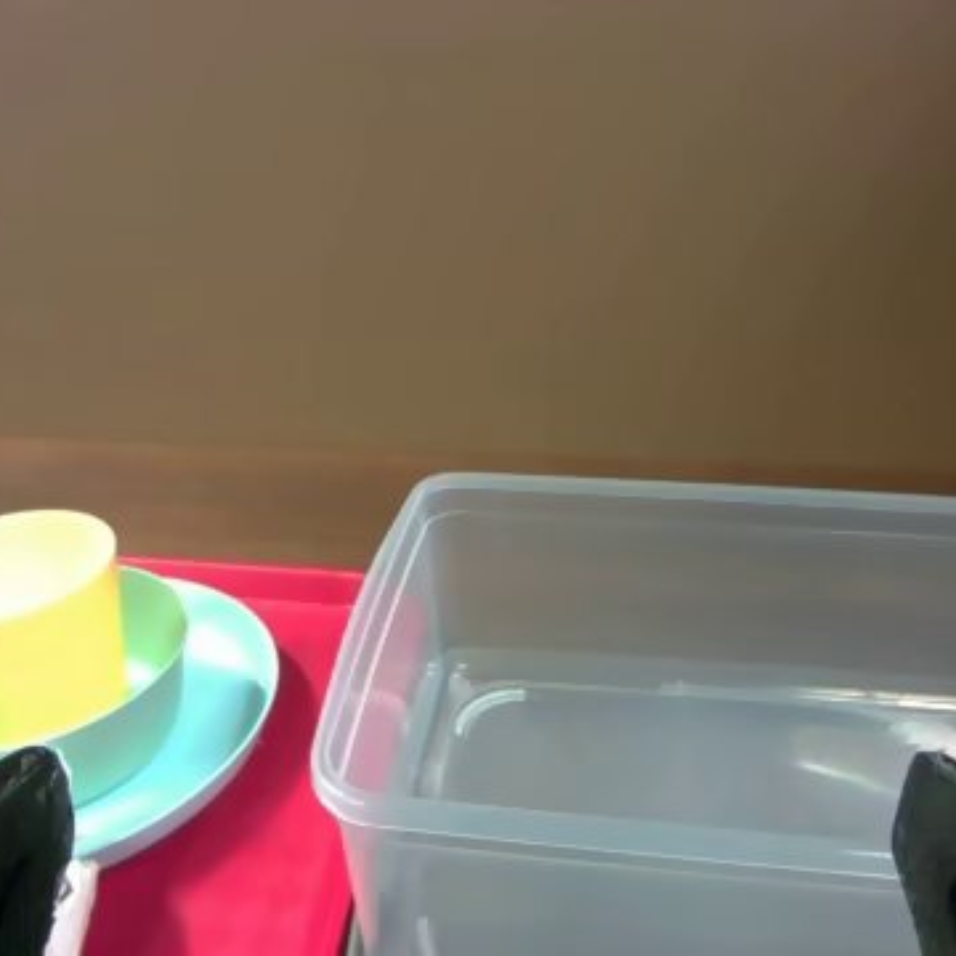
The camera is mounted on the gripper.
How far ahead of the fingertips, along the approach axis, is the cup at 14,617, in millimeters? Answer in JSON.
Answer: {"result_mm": 163}
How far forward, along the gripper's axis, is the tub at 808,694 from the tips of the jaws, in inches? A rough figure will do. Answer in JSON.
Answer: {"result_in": 9}
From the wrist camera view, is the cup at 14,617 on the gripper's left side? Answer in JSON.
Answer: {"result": true}
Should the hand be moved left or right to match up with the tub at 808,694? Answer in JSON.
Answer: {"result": "right"}
